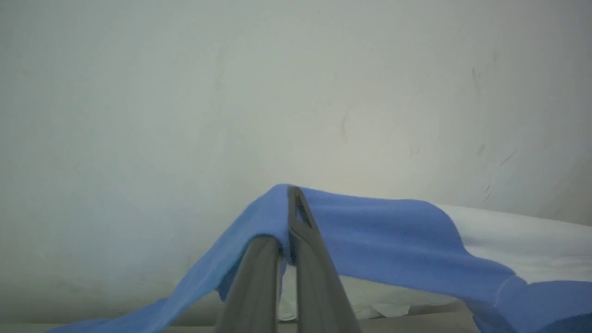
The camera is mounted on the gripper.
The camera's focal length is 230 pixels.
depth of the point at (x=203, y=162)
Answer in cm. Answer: 21.8
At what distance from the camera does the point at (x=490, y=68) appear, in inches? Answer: 13.5
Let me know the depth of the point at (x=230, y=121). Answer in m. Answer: 0.201
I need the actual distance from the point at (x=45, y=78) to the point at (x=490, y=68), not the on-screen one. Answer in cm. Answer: 53.3
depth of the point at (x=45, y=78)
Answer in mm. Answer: 164
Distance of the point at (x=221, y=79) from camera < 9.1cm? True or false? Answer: False
